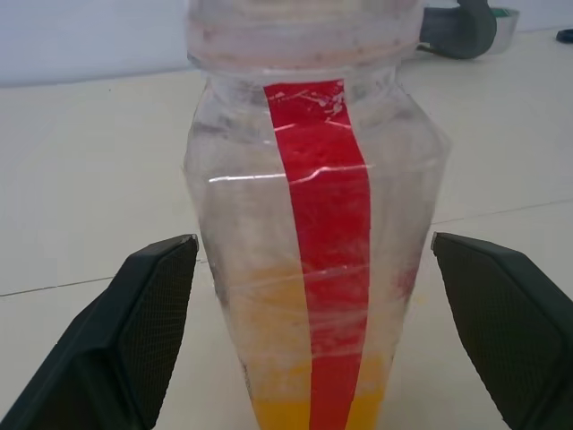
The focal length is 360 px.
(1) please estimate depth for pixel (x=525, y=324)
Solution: It's roughly 65 millimeters from the lens.
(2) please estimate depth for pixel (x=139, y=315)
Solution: It's roughly 64 millimeters from the lens.
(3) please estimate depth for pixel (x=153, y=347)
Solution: It's roughly 69 millimeters from the lens.
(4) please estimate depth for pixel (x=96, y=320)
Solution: It's roughly 60 millimeters from the lens.
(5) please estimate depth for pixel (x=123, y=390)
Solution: It's roughly 61 millimeters from the lens.
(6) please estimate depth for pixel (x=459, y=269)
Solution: It's roughly 87 millimeters from the lens.
